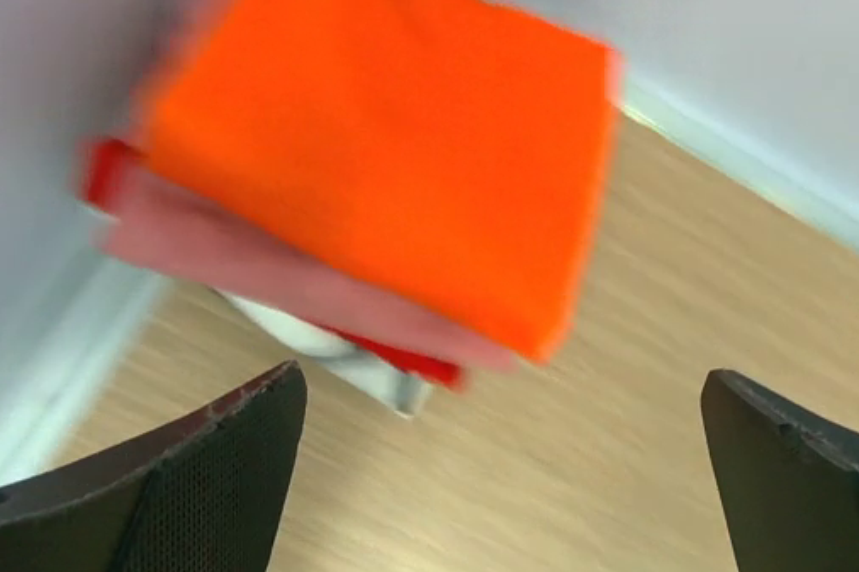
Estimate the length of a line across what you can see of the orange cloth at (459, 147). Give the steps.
Physical size ≈ 22.1 cm
Edge pixels: (215, 19), (595, 219)
Size in pixels = √((595 − 215)² + (219 − 19)²) = 429 px
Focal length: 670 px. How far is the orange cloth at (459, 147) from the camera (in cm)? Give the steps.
Distance = focal length × physical size / size in pixels = 670 × 22.1 / 429 = 34.5 cm
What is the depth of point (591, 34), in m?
0.519
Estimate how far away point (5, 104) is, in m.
0.317
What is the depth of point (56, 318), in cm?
40.6
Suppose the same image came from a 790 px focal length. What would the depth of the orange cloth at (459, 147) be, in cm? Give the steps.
Distance = focal length × physical size / size in pixels = 790 × 22.1 / 429 = 40.7 cm
